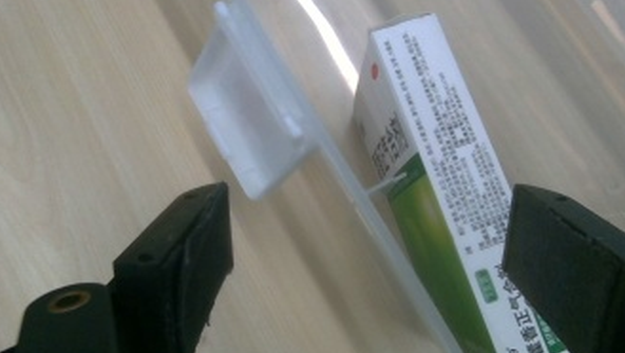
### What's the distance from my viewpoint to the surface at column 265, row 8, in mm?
265 millimeters

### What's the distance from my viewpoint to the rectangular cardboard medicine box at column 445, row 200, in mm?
145 millimeters

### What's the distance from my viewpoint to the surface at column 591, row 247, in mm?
71 millimeters

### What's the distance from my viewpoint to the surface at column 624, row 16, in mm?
264 millimeters

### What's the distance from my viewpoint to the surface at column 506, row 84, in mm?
256 millimeters

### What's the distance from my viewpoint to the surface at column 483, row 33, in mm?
262 millimeters

